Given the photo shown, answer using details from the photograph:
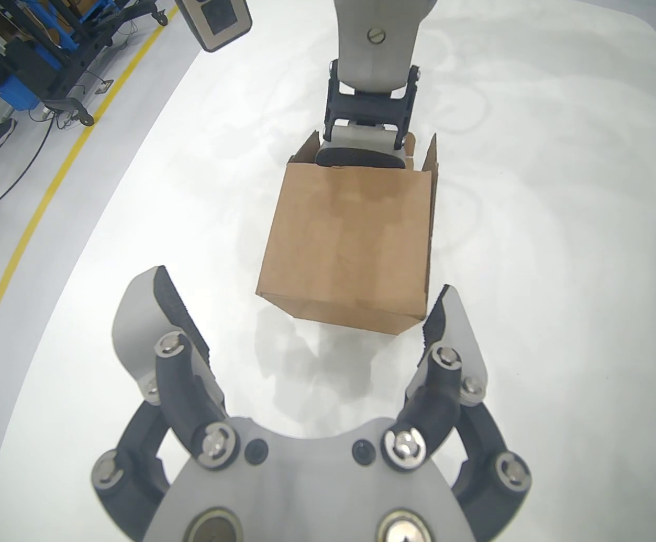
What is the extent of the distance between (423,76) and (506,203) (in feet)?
0.545

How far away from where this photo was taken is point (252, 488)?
0.163ft

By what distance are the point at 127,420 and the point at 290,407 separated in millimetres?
136

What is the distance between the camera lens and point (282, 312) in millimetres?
199

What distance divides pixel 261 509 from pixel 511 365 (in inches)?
7.36

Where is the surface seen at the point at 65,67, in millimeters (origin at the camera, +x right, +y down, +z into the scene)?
(-1682, -1315, 1344)

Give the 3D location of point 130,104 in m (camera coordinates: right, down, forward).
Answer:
(-1.174, -0.993, 1.361)

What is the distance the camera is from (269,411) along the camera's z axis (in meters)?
0.175

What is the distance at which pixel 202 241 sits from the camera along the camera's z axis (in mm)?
230

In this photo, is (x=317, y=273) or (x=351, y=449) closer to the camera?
(x=351, y=449)

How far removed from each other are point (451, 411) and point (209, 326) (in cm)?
18.7

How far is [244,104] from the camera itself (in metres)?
0.283

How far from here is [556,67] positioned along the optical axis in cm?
25.3

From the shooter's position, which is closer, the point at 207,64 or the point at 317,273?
the point at 317,273

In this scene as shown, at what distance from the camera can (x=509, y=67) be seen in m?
0.259

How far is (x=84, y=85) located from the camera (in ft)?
5.094

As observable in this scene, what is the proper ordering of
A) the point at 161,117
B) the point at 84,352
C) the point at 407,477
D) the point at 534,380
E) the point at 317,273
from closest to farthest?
1. the point at 407,477
2. the point at 317,273
3. the point at 534,380
4. the point at 84,352
5. the point at 161,117

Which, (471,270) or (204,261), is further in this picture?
(204,261)

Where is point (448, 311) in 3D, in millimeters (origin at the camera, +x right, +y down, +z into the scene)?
(50, 16, 104)

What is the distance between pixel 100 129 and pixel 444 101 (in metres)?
1.940

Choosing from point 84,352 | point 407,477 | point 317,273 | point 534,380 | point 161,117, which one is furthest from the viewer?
point 161,117

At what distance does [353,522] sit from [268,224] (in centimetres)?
21.1

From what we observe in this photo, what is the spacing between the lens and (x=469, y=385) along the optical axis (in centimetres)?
8.1
